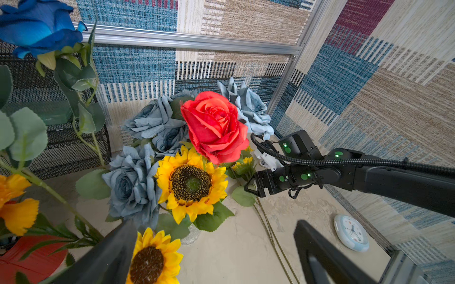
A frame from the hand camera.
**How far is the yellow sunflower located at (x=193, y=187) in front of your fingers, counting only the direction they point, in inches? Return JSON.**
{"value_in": 3.5}

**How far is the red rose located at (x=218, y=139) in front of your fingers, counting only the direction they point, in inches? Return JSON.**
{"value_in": 3.3}

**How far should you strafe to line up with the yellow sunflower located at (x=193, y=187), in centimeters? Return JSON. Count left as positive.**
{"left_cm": 3.4}

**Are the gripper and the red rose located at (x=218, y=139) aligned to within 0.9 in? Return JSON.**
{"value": true}

